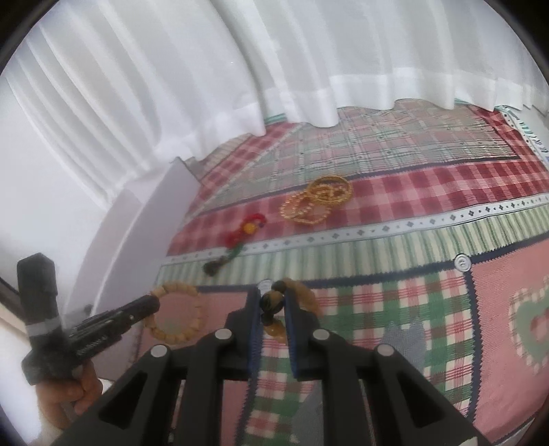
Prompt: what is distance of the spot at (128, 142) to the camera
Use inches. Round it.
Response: The depth is 23 in.

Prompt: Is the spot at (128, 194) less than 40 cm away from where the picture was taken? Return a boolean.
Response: False

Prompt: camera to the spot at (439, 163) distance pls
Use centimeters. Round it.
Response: It's 24 cm away.

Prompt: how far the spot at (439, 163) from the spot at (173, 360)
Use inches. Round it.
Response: Best guess: 15 in.

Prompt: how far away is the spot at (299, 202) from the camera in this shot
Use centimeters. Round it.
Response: Its depth is about 32 cm.

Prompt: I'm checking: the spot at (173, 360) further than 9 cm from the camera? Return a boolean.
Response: False

